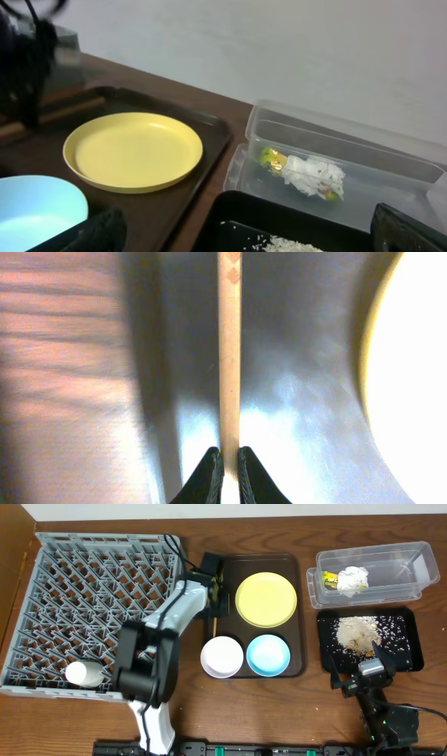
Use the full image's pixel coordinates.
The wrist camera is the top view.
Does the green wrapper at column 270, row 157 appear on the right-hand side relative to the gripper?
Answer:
Yes
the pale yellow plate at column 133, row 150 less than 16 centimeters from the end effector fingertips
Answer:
No
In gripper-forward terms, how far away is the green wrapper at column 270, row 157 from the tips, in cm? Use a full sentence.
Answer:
In the pointing direction, the distance still to close between the jaws and the green wrapper at column 270, row 157 is 25.6 centimeters.
